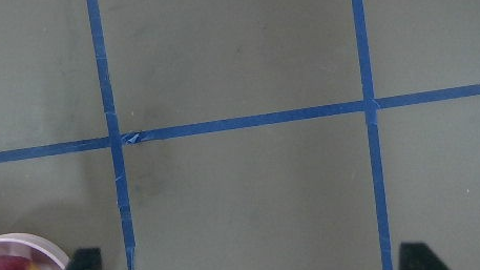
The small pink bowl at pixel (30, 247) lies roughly 31.0 cm from the fingertips.
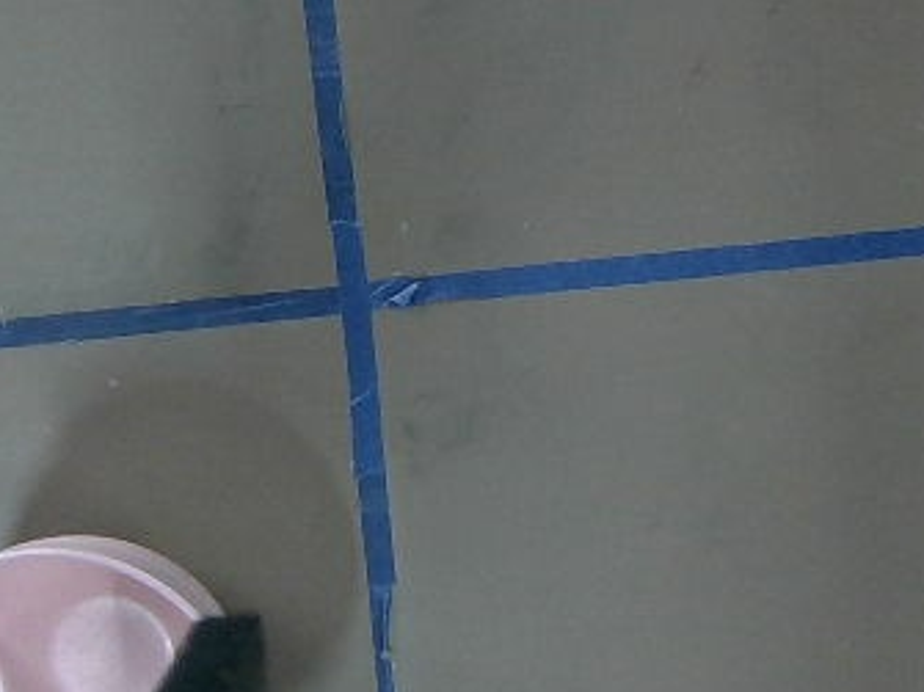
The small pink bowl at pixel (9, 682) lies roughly 36.9 cm from the fingertips.
